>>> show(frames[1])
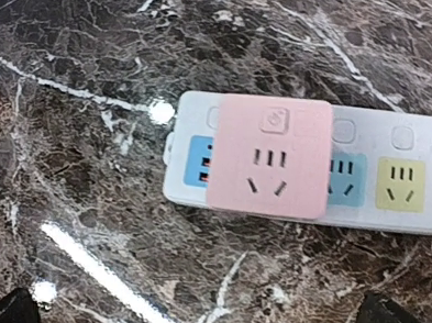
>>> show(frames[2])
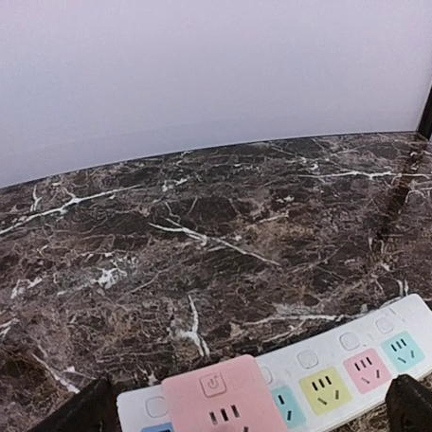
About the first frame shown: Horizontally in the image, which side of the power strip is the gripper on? left
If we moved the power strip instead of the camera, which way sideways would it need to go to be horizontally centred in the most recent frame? left
